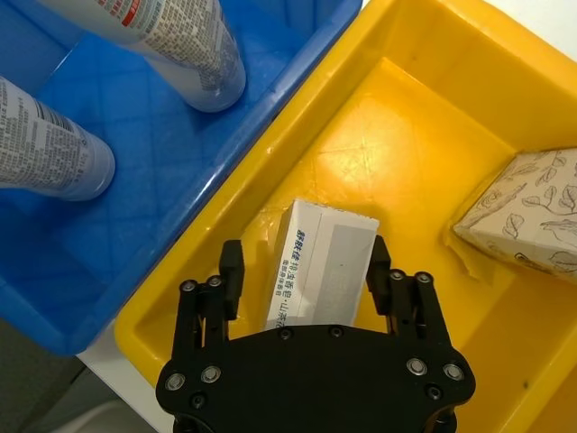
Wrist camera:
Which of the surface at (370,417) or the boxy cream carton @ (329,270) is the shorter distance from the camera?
surface at (370,417)
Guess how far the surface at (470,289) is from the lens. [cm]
22.2
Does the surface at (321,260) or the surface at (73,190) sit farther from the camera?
surface at (73,190)
